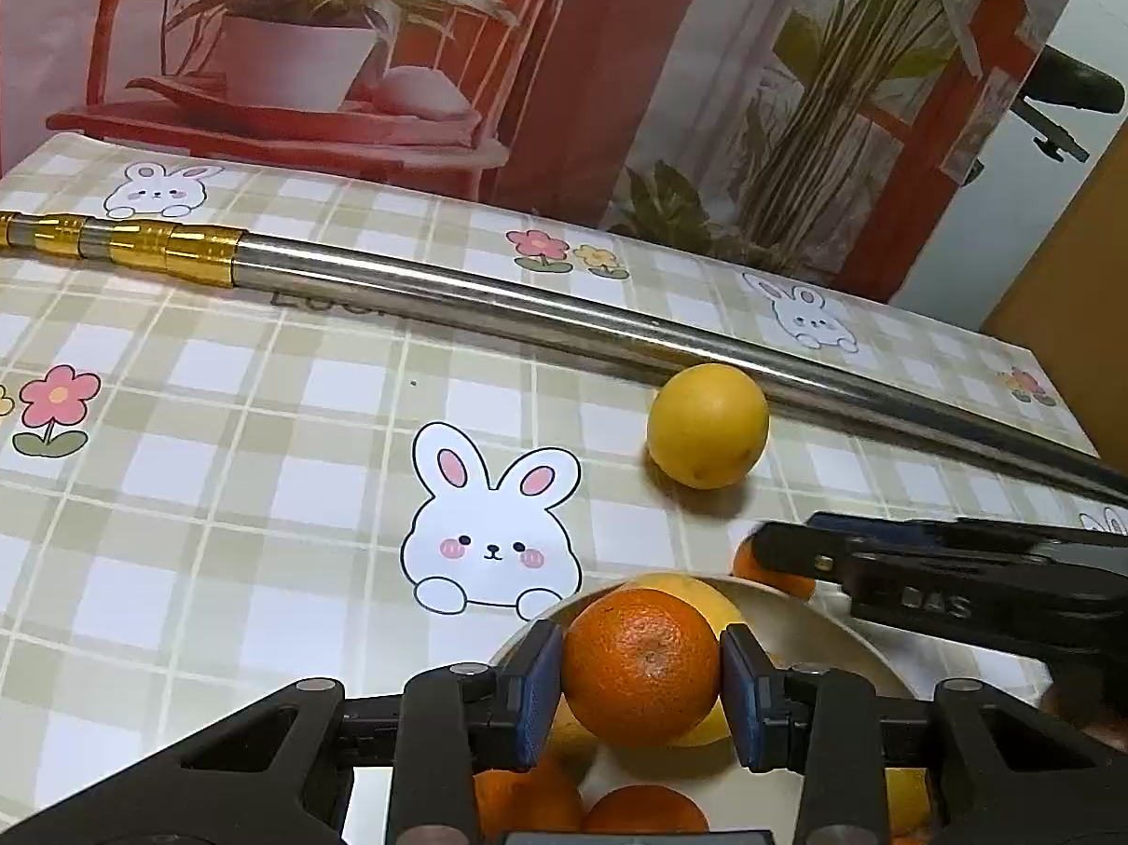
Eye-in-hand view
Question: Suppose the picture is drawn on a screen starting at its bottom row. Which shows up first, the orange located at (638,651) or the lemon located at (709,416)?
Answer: The orange

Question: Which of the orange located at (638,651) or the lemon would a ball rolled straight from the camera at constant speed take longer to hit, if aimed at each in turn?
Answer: The lemon

